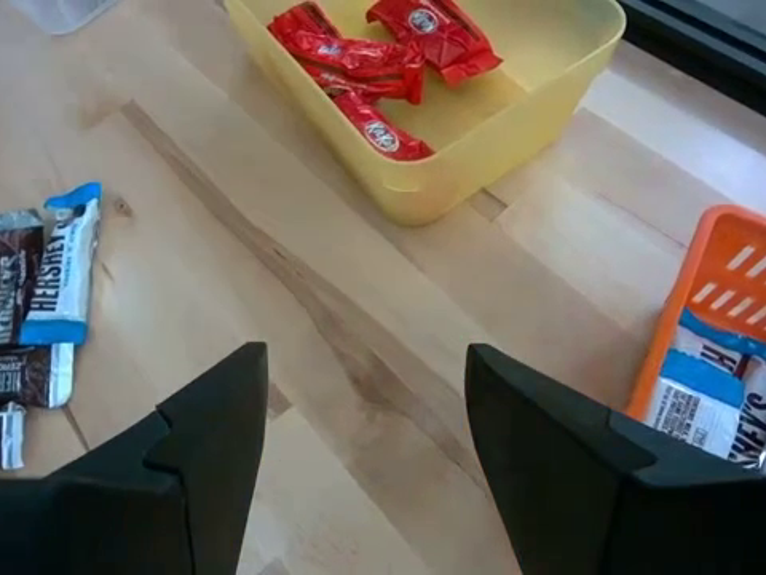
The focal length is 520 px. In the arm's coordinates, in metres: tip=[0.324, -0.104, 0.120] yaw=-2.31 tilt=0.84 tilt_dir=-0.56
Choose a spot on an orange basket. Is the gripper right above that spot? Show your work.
Orange basket: at (758, 281)
Spot straight below the gripper: (411, 458)
Error right in the image ≈ 0.138 m
Error up in the image ≈ 0.057 m
Image right, in the arm's axes = (cos(yaw), sin(yaw)) = (cos(-2.31), sin(-2.31)) = (-0.674, -0.739)
Image up, in the arm's axes = (-sin(yaw), cos(yaw)) = (0.739, -0.674)
Move = error right * image right + error up * image up = 0.138 * (-0.674, -0.739) + 0.057 * (0.739, -0.674) = (-0.051, -0.140) m
Goal = tip + move = (0.324, -0.104) + (-0.051, -0.140) = (0.273, -0.244) m
Length of the move = sqrt((-0.051)^2 + (-0.140)^2) = 0.149 m
Lined up (within 0.02 m)? 0.149 >= 0.02, so no
